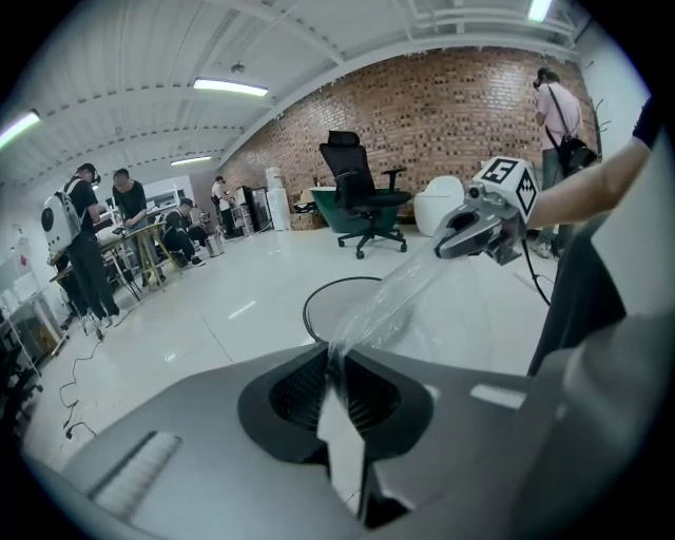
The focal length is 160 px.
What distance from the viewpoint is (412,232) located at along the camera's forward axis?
5.525 ft

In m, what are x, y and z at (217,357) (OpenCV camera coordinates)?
(-0.476, 0.370, 0.526)

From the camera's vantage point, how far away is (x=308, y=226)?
8.771 feet

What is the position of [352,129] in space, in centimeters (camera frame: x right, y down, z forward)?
(30.2, -207.7, 192.0)

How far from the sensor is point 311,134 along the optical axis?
229.2cm

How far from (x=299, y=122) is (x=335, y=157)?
2061 mm

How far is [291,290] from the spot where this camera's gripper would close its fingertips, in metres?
0.875

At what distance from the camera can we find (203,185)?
4132 mm

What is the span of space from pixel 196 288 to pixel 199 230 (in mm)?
1686

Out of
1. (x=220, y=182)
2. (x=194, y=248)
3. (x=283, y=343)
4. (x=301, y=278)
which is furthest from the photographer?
(x=220, y=182)

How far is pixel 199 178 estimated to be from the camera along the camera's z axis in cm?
397.2

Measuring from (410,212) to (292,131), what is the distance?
2.646 metres

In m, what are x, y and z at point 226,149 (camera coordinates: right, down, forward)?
(-3.352, -3.760, 3.762)

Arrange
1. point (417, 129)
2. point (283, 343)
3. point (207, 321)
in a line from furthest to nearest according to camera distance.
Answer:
point (417, 129) > point (207, 321) > point (283, 343)

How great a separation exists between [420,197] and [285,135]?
293.0 cm

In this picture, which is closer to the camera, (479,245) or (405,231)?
(479,245)

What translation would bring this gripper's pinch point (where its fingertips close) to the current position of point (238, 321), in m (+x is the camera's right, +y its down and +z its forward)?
(-0.492, 0.222, 0.622)

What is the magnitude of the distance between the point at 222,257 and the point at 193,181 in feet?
14.280

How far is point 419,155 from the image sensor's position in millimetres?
1648

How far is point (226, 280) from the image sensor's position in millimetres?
1263

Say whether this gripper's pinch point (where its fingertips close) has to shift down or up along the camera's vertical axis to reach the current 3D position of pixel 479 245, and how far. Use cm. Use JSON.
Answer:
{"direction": "up", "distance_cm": 8.6}

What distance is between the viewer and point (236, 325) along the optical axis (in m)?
0.703

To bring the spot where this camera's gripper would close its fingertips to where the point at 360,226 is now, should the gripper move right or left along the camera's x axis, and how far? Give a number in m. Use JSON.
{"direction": "right", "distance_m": 0.343}

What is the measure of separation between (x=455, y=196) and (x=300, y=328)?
1.713 metres

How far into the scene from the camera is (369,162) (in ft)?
6.677

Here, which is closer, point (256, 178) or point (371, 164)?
point (371, 164)

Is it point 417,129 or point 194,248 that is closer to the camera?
point 417,129
